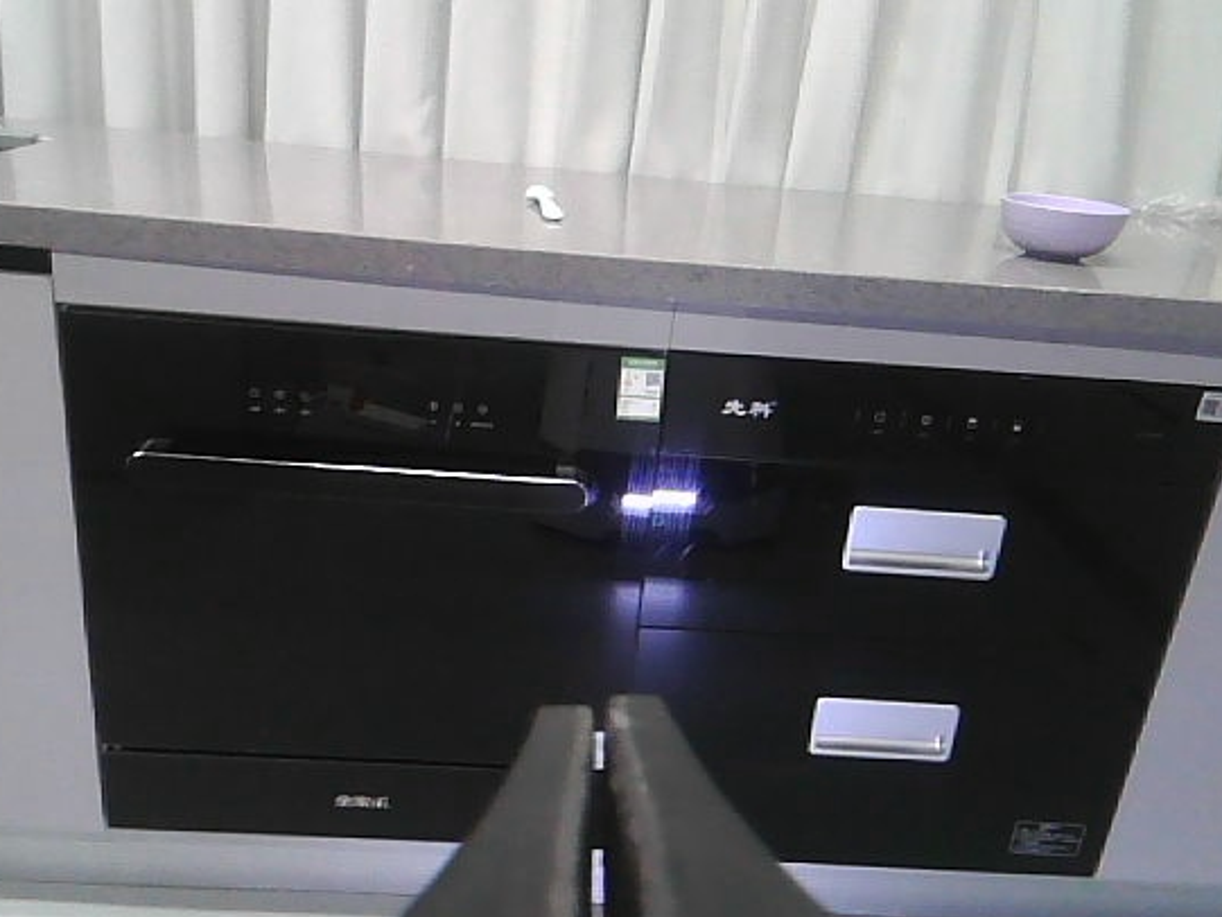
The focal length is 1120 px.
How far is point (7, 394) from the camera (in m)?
1.03
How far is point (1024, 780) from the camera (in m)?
1.32
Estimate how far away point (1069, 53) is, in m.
1.52
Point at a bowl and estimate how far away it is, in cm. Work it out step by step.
Pixel: (1055, 226)
Edge pixels: (1059, 258), (1066, 197)
Apparent span = sqrt((1066 - 1059)^2 + (258 - 197)^2) = 61 px
Real span: about 6.1 cm
Distance from the camera = focal length * real span / apparent span = 1120 * 6.1 / 61 = 112.0 cm
